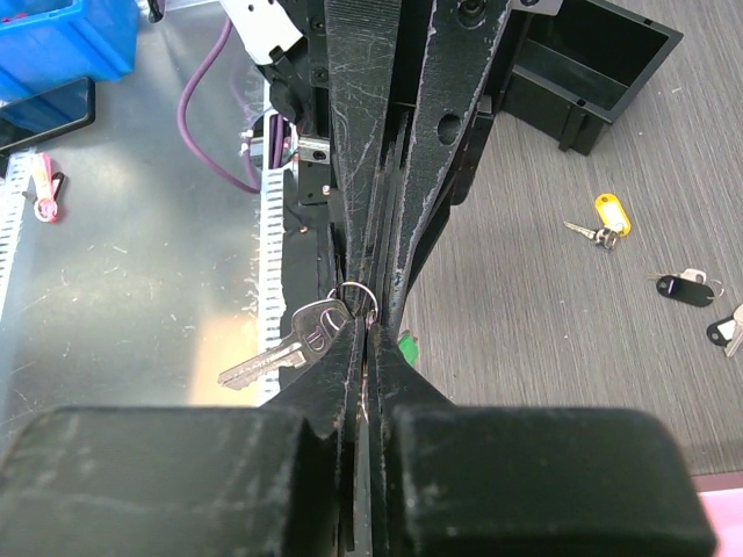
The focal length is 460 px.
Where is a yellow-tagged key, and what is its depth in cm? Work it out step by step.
Position in the image: (615, 219)
Endpoints: (602, 194), (623, 236)
Size in the image = sqrt((623 - 602)^2 + (236 - 194)^2) = 47 px
True size ≈ 4.9 cm
Distance = focal length * true size / size in the image = 460 * 4.9 / 47 = 48.0 cm
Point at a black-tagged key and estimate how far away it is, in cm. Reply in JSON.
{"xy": [671, 287], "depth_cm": 42.8}
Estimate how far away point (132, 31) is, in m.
0.65
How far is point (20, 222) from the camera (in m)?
0.59
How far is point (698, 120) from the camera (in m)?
0.48
